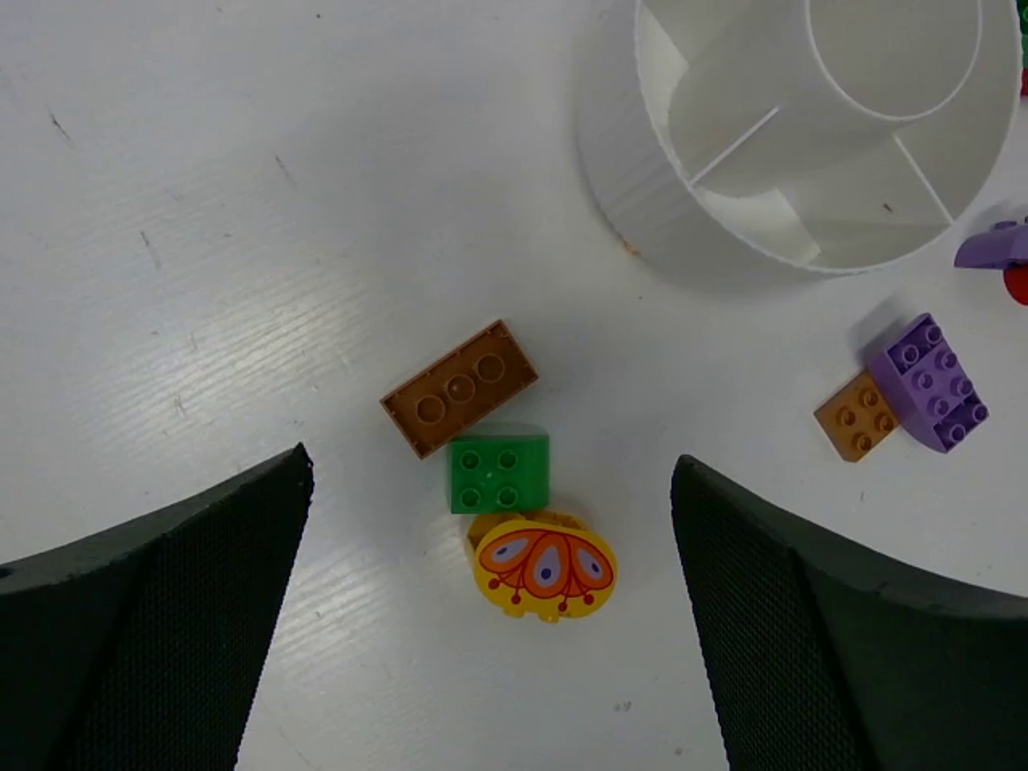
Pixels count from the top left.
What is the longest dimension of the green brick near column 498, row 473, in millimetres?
45 millimeters
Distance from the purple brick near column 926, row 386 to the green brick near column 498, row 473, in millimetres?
211 millimeters
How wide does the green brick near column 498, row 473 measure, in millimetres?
32 millimeters
